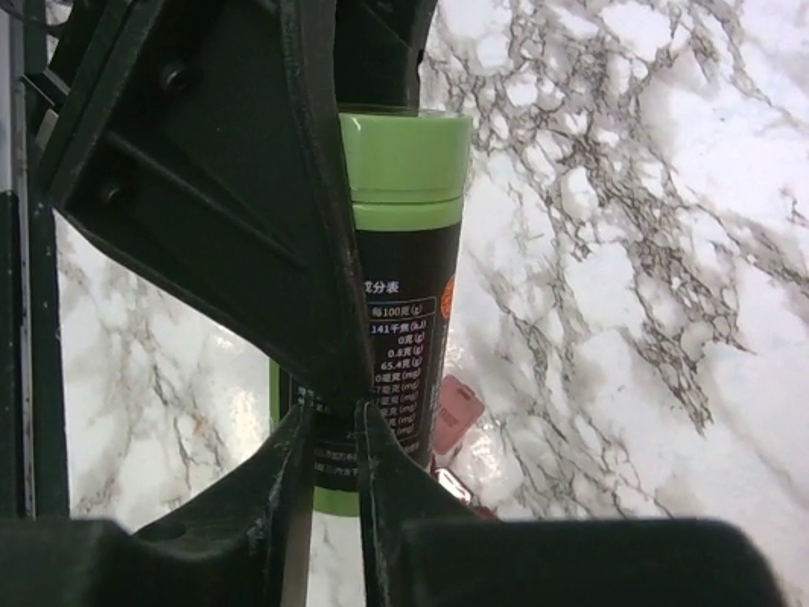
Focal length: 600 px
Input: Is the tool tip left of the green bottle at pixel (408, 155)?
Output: Yes.
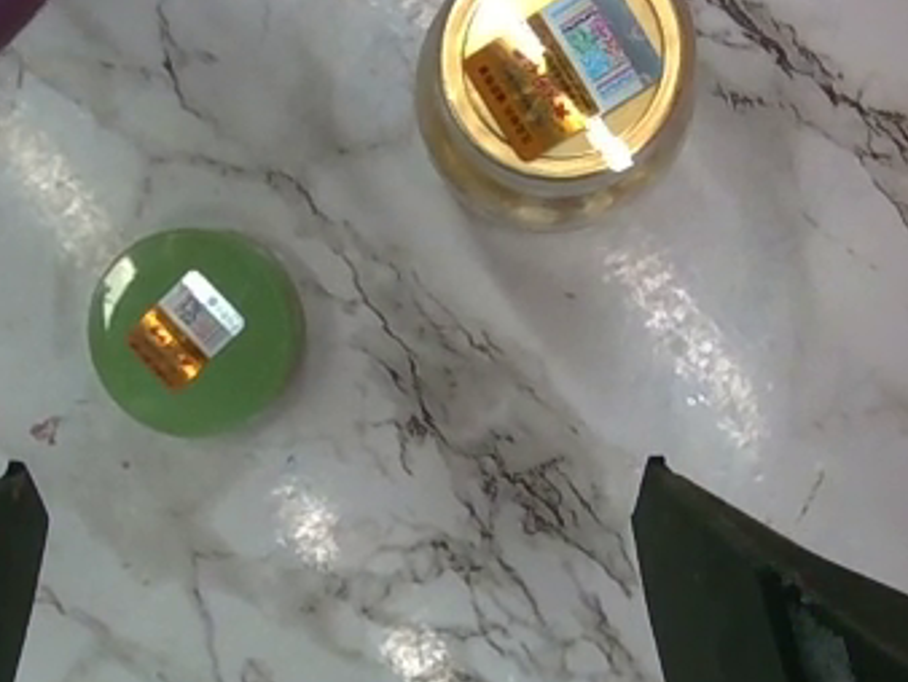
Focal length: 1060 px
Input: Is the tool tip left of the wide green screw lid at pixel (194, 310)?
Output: No.
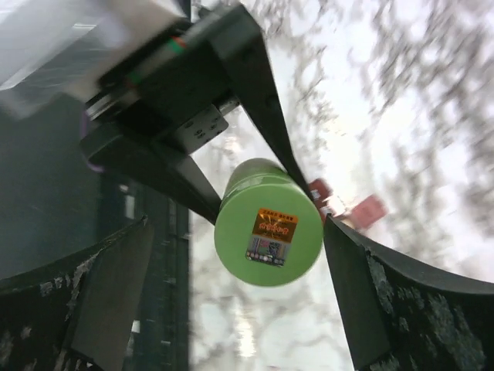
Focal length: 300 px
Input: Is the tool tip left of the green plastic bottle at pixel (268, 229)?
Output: Yes.
